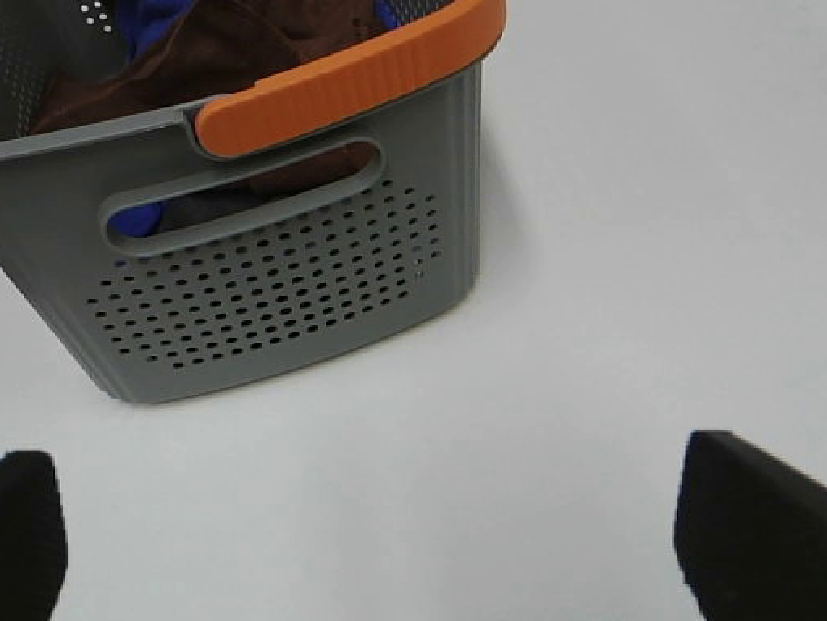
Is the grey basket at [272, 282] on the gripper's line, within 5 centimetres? no
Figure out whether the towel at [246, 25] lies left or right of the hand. left
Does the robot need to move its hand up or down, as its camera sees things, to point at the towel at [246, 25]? up
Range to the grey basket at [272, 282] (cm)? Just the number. 38.0
